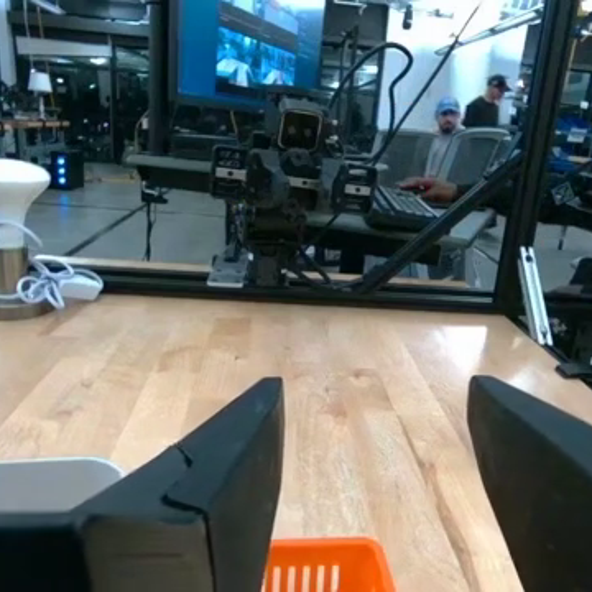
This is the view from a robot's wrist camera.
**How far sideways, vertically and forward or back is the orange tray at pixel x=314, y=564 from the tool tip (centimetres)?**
1.6 centimetres left; 16.4 centimetres down; 11.3 centimetres forward

